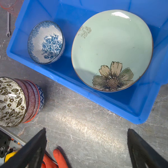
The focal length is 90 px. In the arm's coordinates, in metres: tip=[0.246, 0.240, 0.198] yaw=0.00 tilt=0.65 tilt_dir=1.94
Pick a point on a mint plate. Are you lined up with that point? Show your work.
Mint plate: at (110, 43)
Spot straight below the gripper: (102, 108)
Offset right in the image ≈ 0.028 m
Offset up in the image ≈ 0.162 m
Image right, in the arm's axes = (cos(yaw), sin(yaw)) = (cos(0.00), sin(0.00)) = (1.000, 0.000)
Image up, in the arm's axes = (-sin(yaw), cos(yaw)) = (0.000, 1.000)
Move = offset right × image right + offset up × image up = 0.028 × (1.000, 0.000) + 0.162 × (0.000, 1.000) = (0.028, 0.162) m
New position = tip + move = (0.246, 0.240) + (0.028, 0.162) = (0.274, 0.402) m
Length of the move = √(0.028² + 0.162²) = 0.164 m
Lined up (within 0.02 m)? 0.164 ≥ 0.02, so no
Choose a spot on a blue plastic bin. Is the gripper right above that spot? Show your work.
Blue plastic bin: at (52, 76)
Spot straight below the gripper: (102, 108)
Offset right in the image ≈ -0.100 m
Offset up in the image ≈ 0.075 m
Image right, in the arm's axes = (cos(yaw), sin(yaw)) = (cos(0.00), sin(0.00)) = (1.000, 0.000)
Image up, in the arm's axes = (-sin(yaw), cos(yaw)) = (0.000, 1.000)
Move = offset right × image right + offset up × image up = -0.100 × (1.000, 0.000) + 0.075 × (0.000, 1.000) = (-0.100, 0.075) m
New position = tip + move = (0.246, 0.240) + (-0.100, 0.075) = (0.146, 0.315) m
Length of the move = √((-0.100)² + 0.075²) = 0.125 m
Lined up (within 0.02 m)? 0.125 ≥ 0.02, so no
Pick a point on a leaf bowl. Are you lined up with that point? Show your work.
Leaf bowl: at (6, 101)
Spot straight below the gripper: (102, 108)
Offset right in the image ≈ -0.273 m
Offset up in the image ≈ 0.016 m
Image right, in the arm's axes = (cos(yaw), sin(yaw)) = (cos(0.00), sin(0.00)) = (1.000, 0.000)
Image up, in the arm's axes = (-sin(yaw), cos(yaw)) = (0.000, 1.000)
Move = offset right × image right + offset up × image up = -0.273 × (1.000, 0.000) + 0.016 × (0.000, 1.000) = (-0.273, 0.016) m
New position = tip + move = (0.246, 0.240) + (-0.273, 0.016) = (-0.027, 0.256) m
Length of the move = √((-0.273)² + 0.016²) = 0.273 m
Lined up (within 0.02 m)? 0.273 ≥ 0.02, so no
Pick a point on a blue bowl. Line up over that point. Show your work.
Blue bowl: at (46, 42)
Spot straight below the gripper: (102, 108)
Offset right in the image ≈ -0.176 m
Offset up in the image ≈ 0.195 m
Image right, in the arm's axes = (cos(yaw), sin(yaw)) = (cos(0.00), sin(0.00)) = (1.000, 0.000)
Image up, in the arm's axes = (-sin(yaw), cos(yaw)) = (0.000, 1.000)
Move = offset right × image right + offset up × image up = -0.176 × (1.000, 0.000) + 0.195 × (0.000, 1.000) = (-0.176, 0.195) m
New position = tip + move = (0.246, 0.240) + (-0.176, 0.195) = (0.070, 0.435) m
Length of the move = √((-0.176)² + 0.195²) = 0.263 m
Lined up to begin with (within 0.02 m)? 0.263 ≥ 0.02, so no
